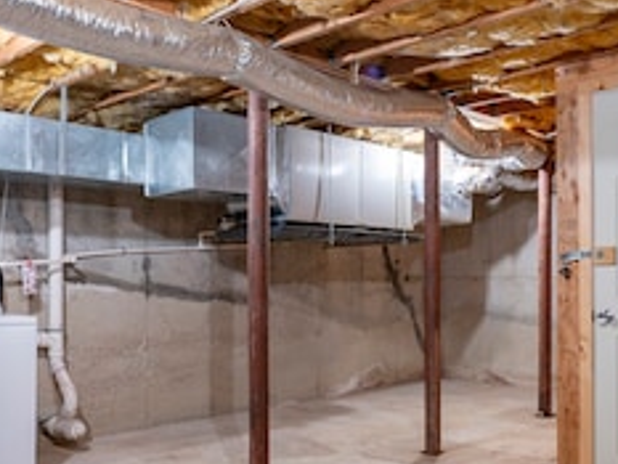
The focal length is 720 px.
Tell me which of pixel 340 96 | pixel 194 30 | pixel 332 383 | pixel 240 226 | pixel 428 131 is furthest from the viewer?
pixel 332 383

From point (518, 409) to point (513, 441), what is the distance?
1.21 m

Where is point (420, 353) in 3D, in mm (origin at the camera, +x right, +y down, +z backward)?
(1164, 1278, -7399)

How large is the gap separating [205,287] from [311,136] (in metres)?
1.45

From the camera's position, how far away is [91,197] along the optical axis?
5.00m

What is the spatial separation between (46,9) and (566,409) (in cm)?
284

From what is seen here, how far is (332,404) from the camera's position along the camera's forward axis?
6.02 metres

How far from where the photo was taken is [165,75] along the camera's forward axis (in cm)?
406

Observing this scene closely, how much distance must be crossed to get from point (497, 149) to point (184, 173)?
2125 mm

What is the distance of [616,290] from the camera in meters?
3.31

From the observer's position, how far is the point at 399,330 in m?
7.20

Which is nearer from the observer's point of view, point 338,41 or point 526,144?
point 338,41

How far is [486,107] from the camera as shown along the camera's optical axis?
502 centimetres

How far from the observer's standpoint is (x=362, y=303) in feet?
22.4

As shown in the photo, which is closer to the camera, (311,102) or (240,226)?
(311,102)

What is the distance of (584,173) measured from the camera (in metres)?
3.45

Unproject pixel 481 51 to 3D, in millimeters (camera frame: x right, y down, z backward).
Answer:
(874, -897, -3678)

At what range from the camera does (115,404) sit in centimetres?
494

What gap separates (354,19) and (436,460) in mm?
2511

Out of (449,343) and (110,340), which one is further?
(449,343)

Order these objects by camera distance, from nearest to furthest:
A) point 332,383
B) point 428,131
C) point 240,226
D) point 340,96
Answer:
point 340,96
point 428,131
point 240,226
point 332,383

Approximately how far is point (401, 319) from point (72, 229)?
11.7ft

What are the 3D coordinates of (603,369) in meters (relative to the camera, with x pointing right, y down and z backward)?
(1.39, 0.65, -3.33)
